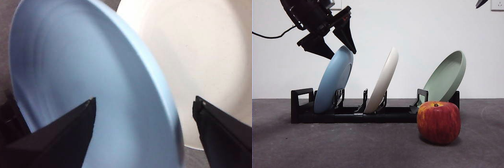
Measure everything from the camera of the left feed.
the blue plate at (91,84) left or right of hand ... left
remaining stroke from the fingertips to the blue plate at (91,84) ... 5cm
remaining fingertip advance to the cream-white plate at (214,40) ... 10cm
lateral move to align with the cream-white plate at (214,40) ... 7cm right
